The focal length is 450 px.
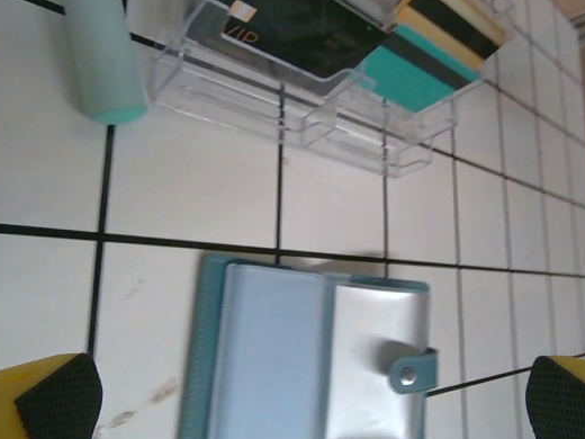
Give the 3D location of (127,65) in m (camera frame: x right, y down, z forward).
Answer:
(-0.071, -0.066, 0.191)

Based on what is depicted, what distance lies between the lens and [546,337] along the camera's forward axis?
1.603ft

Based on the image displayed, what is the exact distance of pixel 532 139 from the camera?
52.6 cm

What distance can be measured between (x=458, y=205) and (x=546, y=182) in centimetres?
22.0

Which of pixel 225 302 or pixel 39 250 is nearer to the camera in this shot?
pixel 39 250

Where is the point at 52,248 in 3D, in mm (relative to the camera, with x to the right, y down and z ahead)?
(-100, 12, 188)

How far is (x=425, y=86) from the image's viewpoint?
291mm

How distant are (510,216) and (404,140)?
0.189m

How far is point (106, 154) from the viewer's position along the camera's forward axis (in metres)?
0.206

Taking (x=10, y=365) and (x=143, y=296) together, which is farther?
(x=143, y=296)

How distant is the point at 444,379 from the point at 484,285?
4.15 inches

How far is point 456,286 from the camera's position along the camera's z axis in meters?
0.381

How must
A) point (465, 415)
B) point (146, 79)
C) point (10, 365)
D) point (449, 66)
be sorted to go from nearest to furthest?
point (10, 365) → point (146, 79) → point (449, 66) → point (465, 415)

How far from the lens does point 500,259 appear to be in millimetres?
439

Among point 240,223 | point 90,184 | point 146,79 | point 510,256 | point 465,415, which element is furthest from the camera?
point 510,256

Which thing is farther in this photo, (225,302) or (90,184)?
(225,302)

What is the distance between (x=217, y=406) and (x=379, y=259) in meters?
0.155

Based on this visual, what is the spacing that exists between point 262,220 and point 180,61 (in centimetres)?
9.6

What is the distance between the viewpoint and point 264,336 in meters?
0.235

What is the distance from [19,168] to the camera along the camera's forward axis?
0.184 metres

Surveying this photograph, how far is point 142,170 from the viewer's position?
0.216 m

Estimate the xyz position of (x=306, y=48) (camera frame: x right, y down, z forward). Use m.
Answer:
(0.007, -0.088, 0.228)

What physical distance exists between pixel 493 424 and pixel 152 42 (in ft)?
1.345
